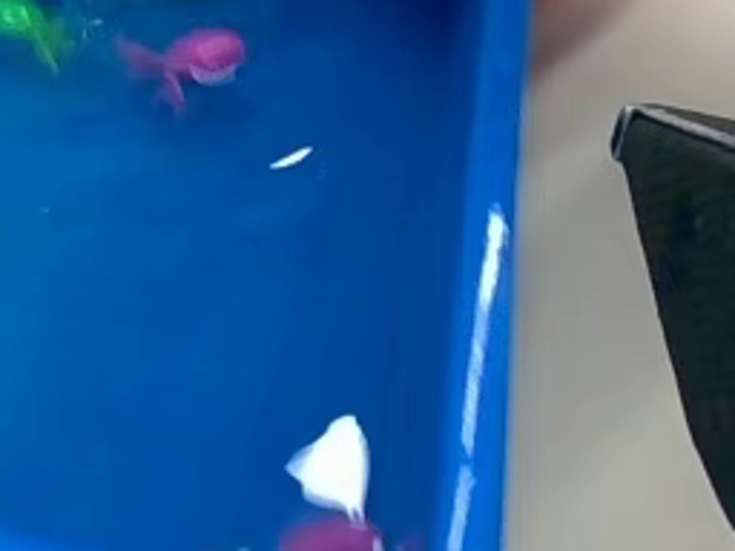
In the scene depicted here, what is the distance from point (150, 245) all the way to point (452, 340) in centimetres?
10.6

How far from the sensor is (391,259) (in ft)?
0.931

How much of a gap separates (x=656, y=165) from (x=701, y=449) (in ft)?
0.074

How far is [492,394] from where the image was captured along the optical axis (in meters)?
0.191

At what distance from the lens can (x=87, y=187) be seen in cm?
29.1

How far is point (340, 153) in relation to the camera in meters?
0.310

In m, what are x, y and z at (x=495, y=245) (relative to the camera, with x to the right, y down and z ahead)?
(0.022, -0.006, 0.212)

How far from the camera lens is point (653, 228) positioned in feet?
0.318

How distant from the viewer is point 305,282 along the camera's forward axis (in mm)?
276

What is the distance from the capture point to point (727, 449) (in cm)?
8.7

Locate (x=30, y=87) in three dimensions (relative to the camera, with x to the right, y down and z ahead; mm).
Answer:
(-99, -55, 319)

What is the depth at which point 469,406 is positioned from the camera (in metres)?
0.188

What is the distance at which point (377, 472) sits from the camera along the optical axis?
24.0 cm

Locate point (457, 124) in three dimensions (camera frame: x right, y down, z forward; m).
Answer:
(0.020, -0.034, 0.261)
